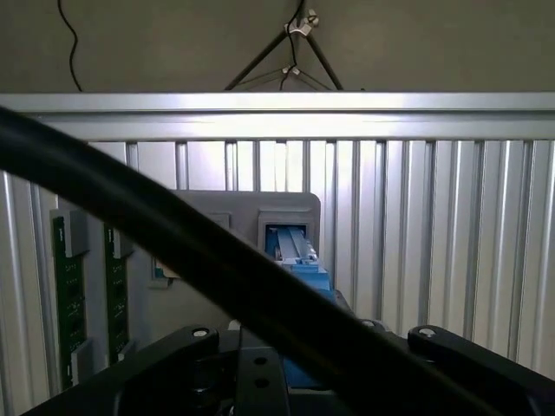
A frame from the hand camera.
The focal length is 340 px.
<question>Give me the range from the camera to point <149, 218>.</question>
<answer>0.060 m.</answer>
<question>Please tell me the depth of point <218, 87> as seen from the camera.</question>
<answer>1.070 m.</answer>
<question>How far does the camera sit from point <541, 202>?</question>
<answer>0.283 m.</answer>
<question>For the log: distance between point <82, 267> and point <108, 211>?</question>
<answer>0.250 m.</answer>
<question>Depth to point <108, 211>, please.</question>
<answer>0.060 m.</answer>
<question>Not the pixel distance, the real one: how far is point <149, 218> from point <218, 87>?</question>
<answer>1.096 m.</answer>
